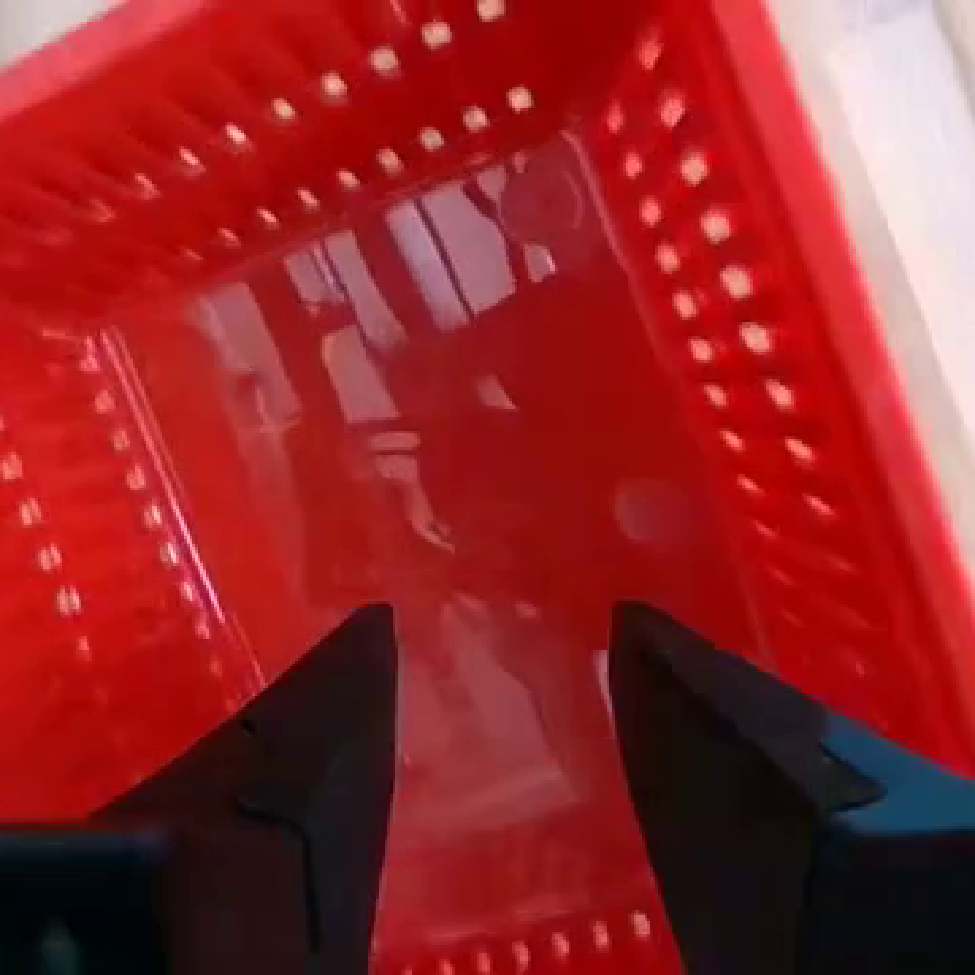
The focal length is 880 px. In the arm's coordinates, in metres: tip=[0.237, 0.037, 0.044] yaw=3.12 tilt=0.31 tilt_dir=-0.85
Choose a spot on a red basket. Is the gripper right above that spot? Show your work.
Red basket: pixel (358, 353)
Spot straight below the gripper: (540, 556)
Error right in the image: about -0.034 m
Error up in the image: about 0.036 m
Image right, in the arm's axes = (cos(yaw), sin(yaw)) = (cos(3.12), sin(3.12)) = (-1.000, 0.022)
Image up, in the arm's axes = (-sin(yaw), cos(yaw)) = (-0.022, -1.000)
Move = error right * image right + error up * image up = -0.034 * (-1.000, 0.022) + 0.036 * (-0.022, -1.000) = (0.033, -0.037) m
Target = tip + move = (0.237, 0.037) + (0.033, -0.037) = (0.270, 0.000) m
Distance to move = sqrt(0.033^2 + (-0.037)^2) = 0.050 m
Lined up (within 0.02 m)? 0.050 >= 0.02, so no
